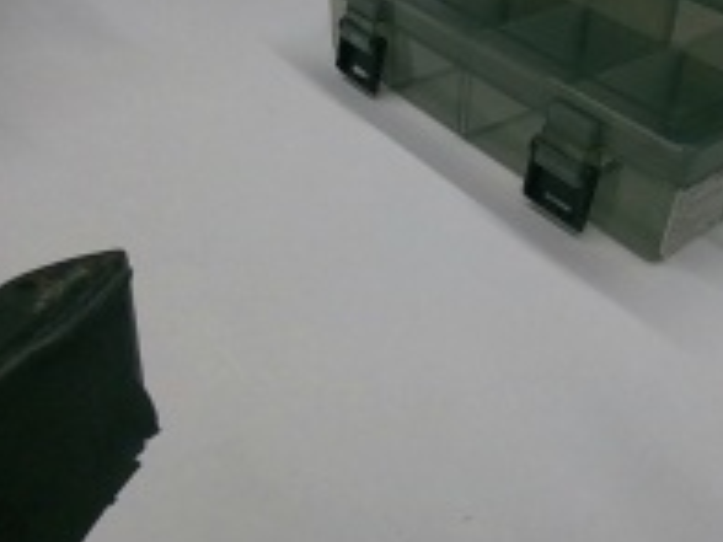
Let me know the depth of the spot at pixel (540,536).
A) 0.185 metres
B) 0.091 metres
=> A) 0.185 metres
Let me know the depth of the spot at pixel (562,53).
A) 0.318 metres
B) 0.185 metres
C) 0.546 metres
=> A) 0.318 metres
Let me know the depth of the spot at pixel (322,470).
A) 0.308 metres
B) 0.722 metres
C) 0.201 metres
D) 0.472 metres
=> C) 0.201 metres
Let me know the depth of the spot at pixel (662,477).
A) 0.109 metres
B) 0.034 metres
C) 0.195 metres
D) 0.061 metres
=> C) 0.195 metres
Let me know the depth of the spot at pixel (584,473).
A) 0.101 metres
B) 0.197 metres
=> B) 0.197 metres
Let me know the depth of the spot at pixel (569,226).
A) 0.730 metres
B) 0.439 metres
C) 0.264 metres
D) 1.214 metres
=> C) 0.264 metres
